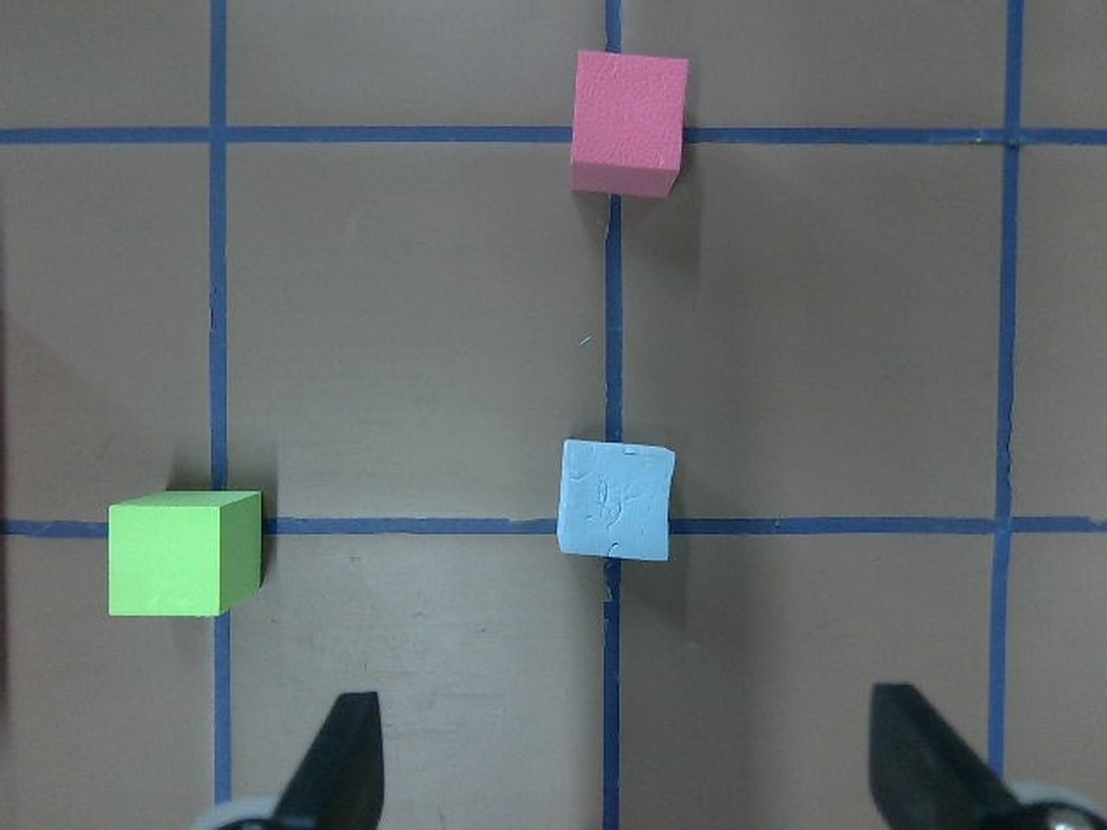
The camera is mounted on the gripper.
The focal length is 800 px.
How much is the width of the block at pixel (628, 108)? 5.8 centimeters.
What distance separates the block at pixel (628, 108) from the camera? 42.6 centimeters.
